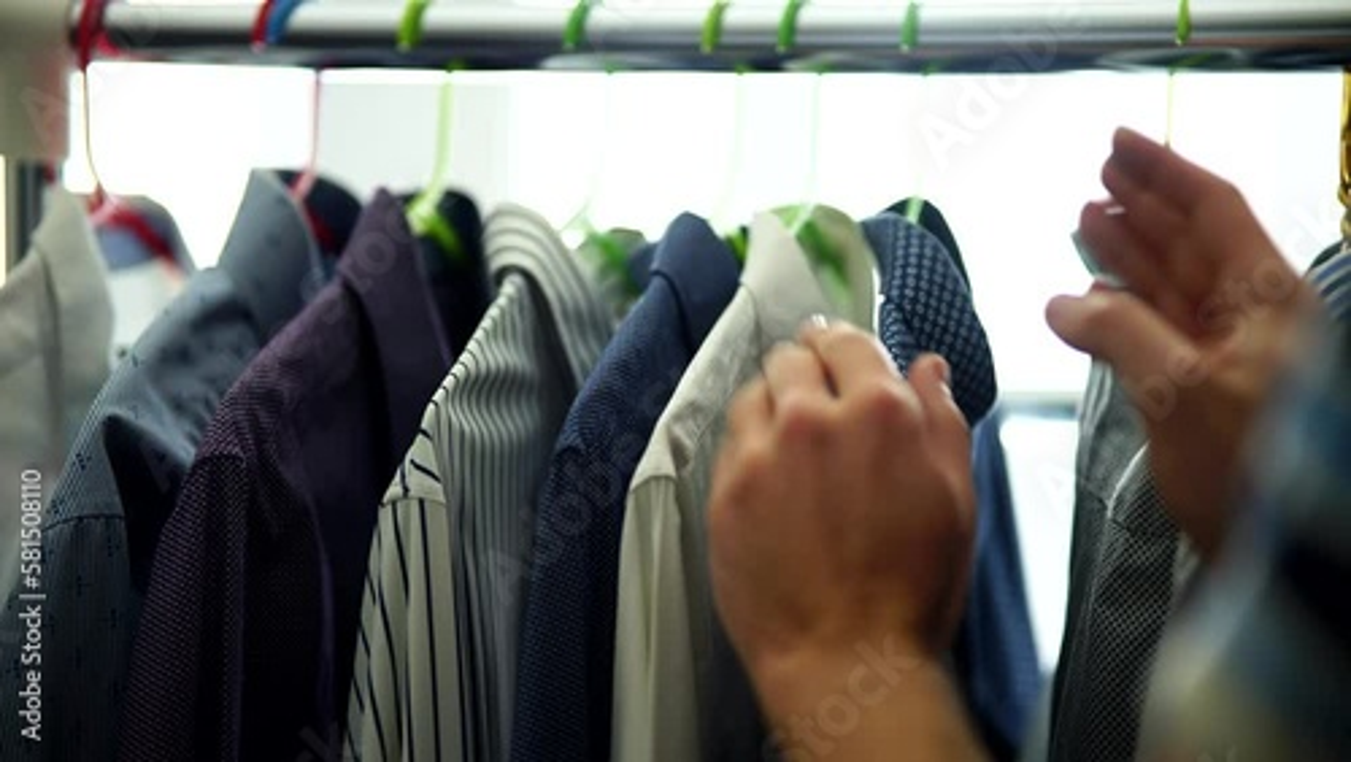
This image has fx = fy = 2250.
Checking: how far is the green hanger at pixel column 598, row 239 from my camera right now?
Options: 1.162 m | 2.194 m | 0.616 m
1.162 m
Checking: how far is point column 898, row 441 from my camera right now?
Options: 0.880 m | 2.342 m | 1.435 m | 0.539 m
0.880 m
Checking: how far is point column 906, row 514 from my camera right now?
Options: 0.867 m | 1.592 m
0.867 m
Checking: how far is point column 817, row 522 from my camera right now?
Options: 0.869 m | 1.650 m
0.869 m
Checking: how far is point column 82, row 541 from my camera right now?
Options: 2.265 m | 1.491 m | 3.439 m | 0.982 m
0.982 m
In three-dimensional space, how far apart are point column 82, row 541 and the green hanger at pixel column 598, row 239?
Options: 0.120 m | 0.318 m | 0.074 m | 0.196 m
0.318 m
what is distance between point column 906, row 514 and point column 817, row 522
Options: 0.021 m | 0.055 m | 0.089 m | 0.034 m
0.034 m
